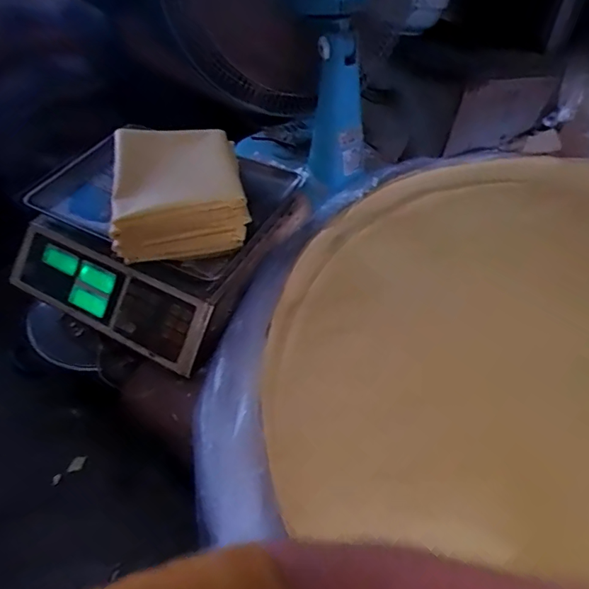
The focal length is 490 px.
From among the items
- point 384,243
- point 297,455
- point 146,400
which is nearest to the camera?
point 297,455

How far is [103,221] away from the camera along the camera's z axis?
686 mm

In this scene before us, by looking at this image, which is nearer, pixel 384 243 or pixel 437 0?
pixel 384 243

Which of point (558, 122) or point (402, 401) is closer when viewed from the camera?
point (402, 401)

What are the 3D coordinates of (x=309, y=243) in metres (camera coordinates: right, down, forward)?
(0.023, -0.076, 0.729)

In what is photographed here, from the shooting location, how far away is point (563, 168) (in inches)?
31.91

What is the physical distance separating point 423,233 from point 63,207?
0.54m

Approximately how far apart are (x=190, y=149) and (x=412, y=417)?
44.6 cm

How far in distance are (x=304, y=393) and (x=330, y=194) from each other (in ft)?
1.28

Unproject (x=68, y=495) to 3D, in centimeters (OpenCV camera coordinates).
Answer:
(-46.7, 41.6, 101.4)

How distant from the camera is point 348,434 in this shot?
534 mm

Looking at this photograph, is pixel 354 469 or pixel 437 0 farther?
pixel 437 0

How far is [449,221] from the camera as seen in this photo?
76.7cm

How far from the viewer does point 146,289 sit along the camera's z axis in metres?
0.64

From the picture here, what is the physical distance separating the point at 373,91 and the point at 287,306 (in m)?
0.49

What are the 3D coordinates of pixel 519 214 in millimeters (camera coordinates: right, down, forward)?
(355, -126, 773)

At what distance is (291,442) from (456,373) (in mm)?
202

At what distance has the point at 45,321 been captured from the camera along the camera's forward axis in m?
0.97

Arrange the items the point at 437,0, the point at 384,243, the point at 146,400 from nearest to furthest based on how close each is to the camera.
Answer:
the point at 146,400 → the point at 384,243 → the point at 437,0

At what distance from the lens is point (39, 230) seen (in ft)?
2.24

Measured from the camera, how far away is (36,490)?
1.00m

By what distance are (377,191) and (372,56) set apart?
244mm

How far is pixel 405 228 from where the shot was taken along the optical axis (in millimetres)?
767
